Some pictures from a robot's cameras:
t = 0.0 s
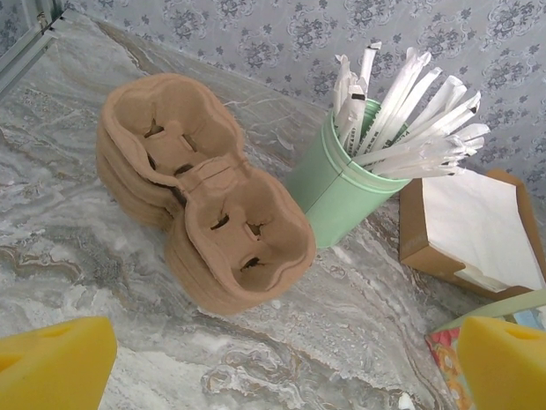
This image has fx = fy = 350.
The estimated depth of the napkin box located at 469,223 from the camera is 49.5cm.
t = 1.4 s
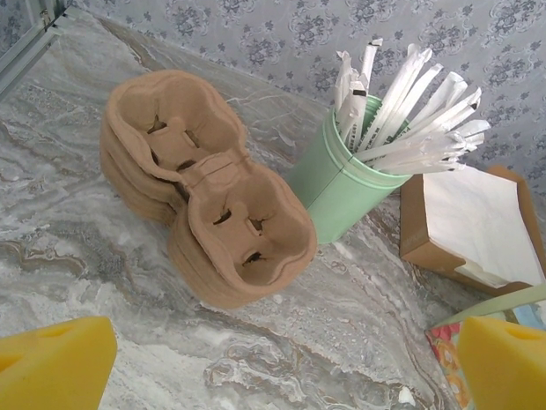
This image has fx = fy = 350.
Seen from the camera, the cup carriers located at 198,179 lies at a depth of 28.5cm.
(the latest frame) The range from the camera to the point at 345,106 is 29.2cm.
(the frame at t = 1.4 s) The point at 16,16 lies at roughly 47.9cm from the camera.
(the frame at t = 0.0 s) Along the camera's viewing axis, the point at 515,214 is 54.4cm out.
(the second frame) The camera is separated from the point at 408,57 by 33.9cm.
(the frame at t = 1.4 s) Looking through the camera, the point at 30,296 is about 31.1cm away.
